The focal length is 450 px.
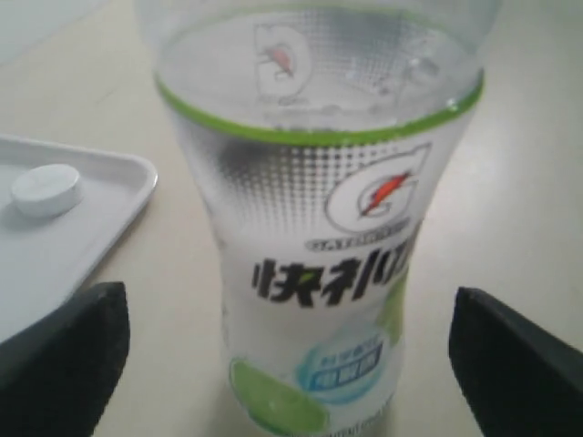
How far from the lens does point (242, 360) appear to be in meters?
0.14

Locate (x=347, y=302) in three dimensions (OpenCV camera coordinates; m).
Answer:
(0.014, 0.026, 0.111)

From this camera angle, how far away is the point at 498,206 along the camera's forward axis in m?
0.27

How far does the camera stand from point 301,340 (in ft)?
0.40

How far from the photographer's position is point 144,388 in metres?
0.19

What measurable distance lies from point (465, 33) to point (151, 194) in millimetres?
336

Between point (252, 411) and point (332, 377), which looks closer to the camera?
point (332, 377)

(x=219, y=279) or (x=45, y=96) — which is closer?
(x=219, y=279)

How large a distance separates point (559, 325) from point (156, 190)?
235mm

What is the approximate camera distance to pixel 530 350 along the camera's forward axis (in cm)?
7.9

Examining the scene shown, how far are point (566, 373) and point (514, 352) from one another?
12 millimetres

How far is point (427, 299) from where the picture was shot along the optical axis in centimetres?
21.9

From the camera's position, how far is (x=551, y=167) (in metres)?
0.29

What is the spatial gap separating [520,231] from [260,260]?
0.652 feet

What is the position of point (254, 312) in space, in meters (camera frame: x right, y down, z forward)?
(-0.010, 0.031, 0.122)

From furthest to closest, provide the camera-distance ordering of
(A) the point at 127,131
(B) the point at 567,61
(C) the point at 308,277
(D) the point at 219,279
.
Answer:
(B) the point at 567,61
(A) the point at 127,131
(D) the point at 219,279
(C) the point at 308,277

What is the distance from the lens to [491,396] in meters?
0.09

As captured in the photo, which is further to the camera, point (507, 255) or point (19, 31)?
point (19, 31)

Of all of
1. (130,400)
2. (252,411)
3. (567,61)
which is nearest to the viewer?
(252,411)

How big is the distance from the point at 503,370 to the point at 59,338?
0.269ft

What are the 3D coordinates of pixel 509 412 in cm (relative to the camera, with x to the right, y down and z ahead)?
(4.1, 4.0, 8.5)

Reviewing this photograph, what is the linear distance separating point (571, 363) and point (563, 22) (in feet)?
1.71

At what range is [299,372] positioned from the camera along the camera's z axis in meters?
0.13
